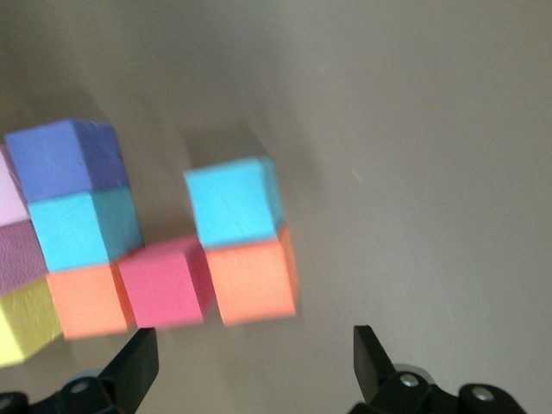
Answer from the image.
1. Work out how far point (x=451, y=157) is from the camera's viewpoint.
Roughly 29 centimeters.
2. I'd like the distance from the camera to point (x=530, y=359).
Point (x=530, y=359) sits about 31 centimeters away.
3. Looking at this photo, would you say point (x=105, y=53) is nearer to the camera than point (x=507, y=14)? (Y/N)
N
